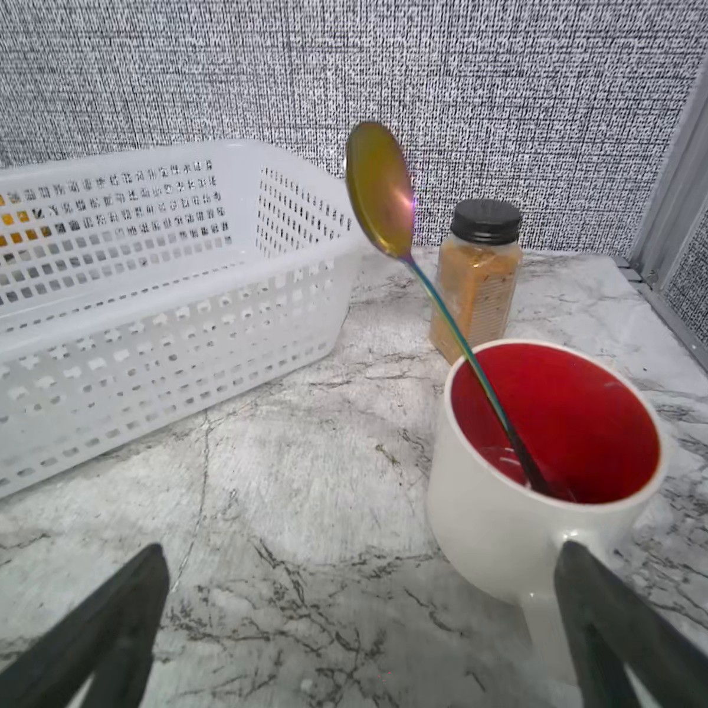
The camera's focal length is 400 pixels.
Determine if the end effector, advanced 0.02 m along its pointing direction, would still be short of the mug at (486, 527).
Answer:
yes
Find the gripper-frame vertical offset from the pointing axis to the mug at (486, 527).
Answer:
0.040 m down
